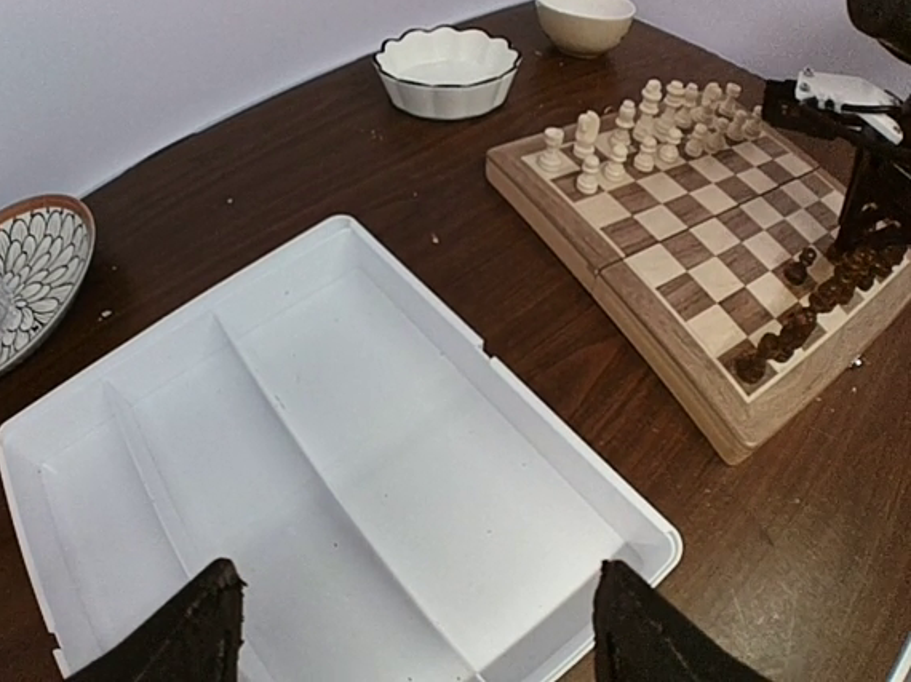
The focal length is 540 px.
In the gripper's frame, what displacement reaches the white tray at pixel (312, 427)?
0.060 m to the left, 0.091 m down and 0.177 m forward
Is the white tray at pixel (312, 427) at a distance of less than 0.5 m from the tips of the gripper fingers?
yep
